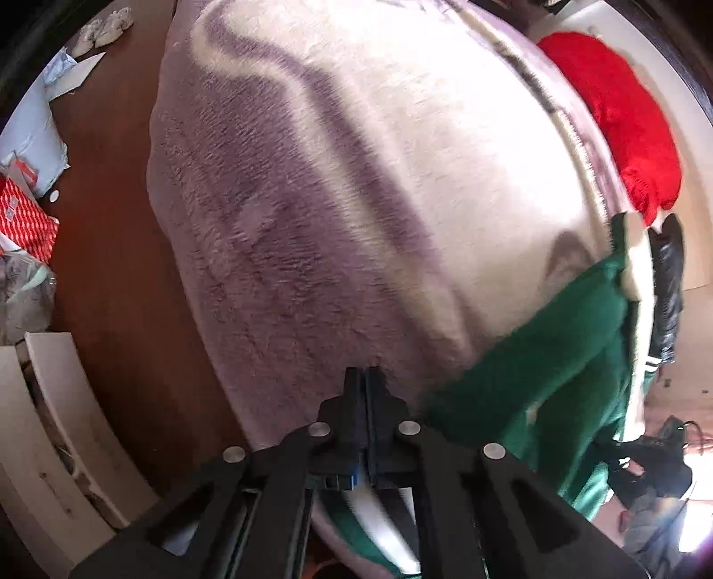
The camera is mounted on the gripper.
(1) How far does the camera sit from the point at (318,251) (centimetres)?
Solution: Approximately 10.9 centimetres.
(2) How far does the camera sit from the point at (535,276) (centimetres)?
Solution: Approximately 14.5 centimetres.
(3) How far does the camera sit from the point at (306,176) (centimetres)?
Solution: Approximately 10.4 centimetres.
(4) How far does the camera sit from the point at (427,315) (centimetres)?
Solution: Approximately 11.6 centimetres.
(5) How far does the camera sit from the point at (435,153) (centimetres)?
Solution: Approximately 12.2 centimetres.
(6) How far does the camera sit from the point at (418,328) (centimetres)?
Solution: Approximately 11.6 centimetres.
